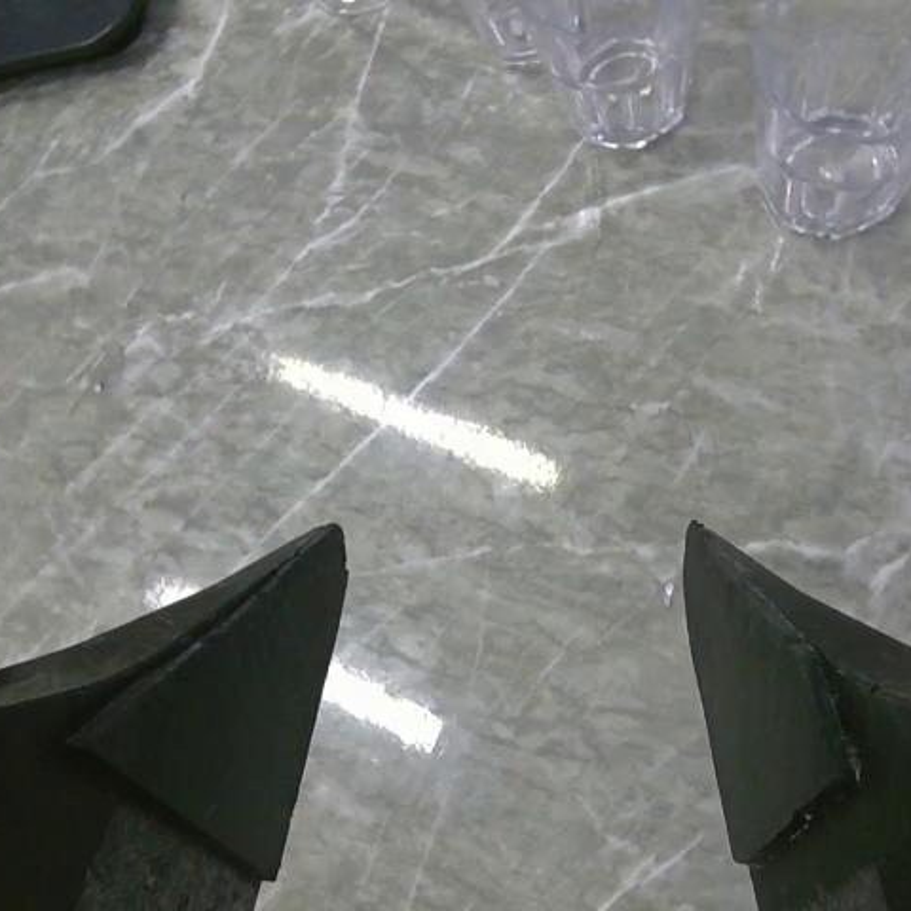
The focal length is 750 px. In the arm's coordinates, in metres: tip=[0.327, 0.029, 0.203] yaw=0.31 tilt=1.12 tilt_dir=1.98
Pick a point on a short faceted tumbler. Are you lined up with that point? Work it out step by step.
Short faceted tumbler: pixel (866, 80)
Spot straight below the gripper: (618, 590)
Gap right in the image ~ 0.127 m
Gap up in the image ~ 0.241 m
Image right, in the arm's axes = (cos(yaw), sin(yaw)) = (cos(0.31), sin(0.31)) = (0.952, 0.305)
Image up, in the arm's axes = (-sin(yaw), cos(yaw)) = (-0.305, 0.952)
Move = gap right * image right + gap up * image up = 0.127 * (0.952, 0.305) + 0.241 * (-0.305, 0.952) = (0.047, 0.268) m
New position = tip + move = (0.327, 0.029) + (0.047, 0.268) = (0.374, 0.297) m
Distance to move = sqrt(0.047**2 + 0.268**2) = 0.272 m
Lined up (within 0.02 m)? 0.272 >= 0.02, so no
